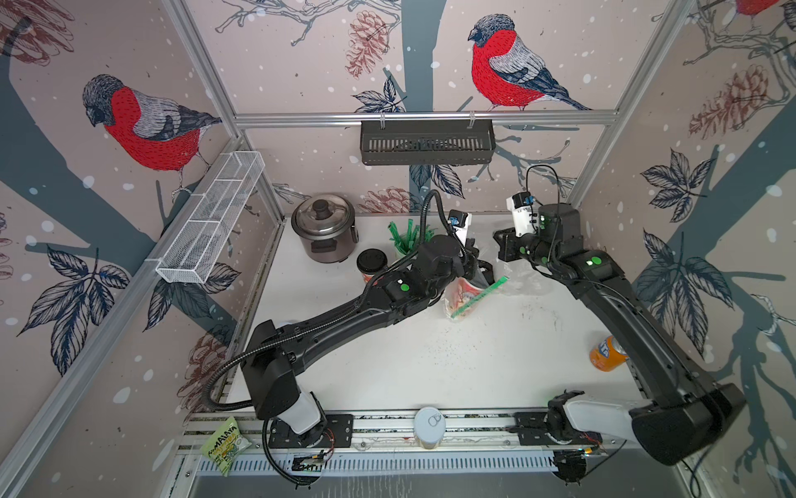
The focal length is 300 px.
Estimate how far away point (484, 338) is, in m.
0.914
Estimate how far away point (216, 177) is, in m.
0.833
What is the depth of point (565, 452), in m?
0.726
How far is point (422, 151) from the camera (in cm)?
107.2
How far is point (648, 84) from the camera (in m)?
0.848
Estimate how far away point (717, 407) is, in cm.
36.9
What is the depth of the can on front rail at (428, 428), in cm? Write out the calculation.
Opposite edges: (412, 428), (445, 428)
Physical size ~ 7.7 cm
Apparent size = 445 - 412 = 33 px
Distance = focal length * physical size / apparent size = 300 * 7.7 / 33 = 70.0 cm
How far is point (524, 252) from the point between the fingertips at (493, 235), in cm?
13.0
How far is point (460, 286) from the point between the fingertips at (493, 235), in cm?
15.5
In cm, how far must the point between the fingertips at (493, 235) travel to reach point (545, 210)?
20.3
